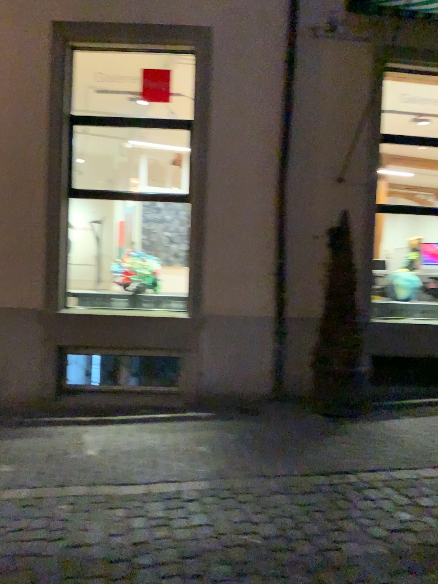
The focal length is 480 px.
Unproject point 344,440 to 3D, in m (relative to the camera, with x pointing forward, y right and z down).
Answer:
(4.40, 1.15, 1.40)

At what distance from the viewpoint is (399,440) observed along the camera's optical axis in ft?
14.3

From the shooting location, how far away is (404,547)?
2.66 m

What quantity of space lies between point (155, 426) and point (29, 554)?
7.43ft

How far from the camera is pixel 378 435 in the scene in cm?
447

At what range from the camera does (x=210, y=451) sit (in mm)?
4223

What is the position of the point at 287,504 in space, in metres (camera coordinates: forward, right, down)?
(3.23, 0.46, 1.46)

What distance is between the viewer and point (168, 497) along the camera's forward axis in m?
3.36

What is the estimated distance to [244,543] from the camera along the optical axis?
273cm

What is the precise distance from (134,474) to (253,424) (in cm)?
149

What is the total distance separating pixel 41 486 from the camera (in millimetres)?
3584

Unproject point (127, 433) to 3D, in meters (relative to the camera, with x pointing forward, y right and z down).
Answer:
(4.71, -0.88, 1.44)

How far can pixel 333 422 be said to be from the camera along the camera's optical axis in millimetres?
4879

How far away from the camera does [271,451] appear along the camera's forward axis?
419 cm
